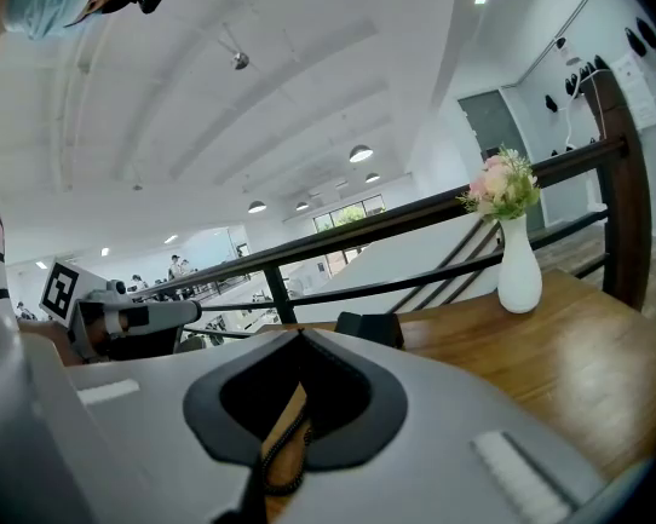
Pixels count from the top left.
I need to know which of point x=288, y=88 and the telephone near x=368, y=329 is farther from the camera.
=> Point x=288, y=88 is further away.
Between point x=208, y=115 and point x=343, y=206, which is further from where the shot was taken?
=> Farther: point x=343, y=206
Tell me how far into the scene point x=280, y=96 sits, measured from the camera.
=> Roughly 2.59 m from the viewpoint.
Which would the camera see as farther away: point x=301, y=81 or point x=304, y=161?
=> The farther one is point x=304, y=161.
Point x=208, y=115 to the telephone near x=368, y=329, how far?
=> Straight line: 4.11 m.
Using depth, how far is point x=343, y=206 from point x=280, y=96?
=> Somewhere around 4.18 m.
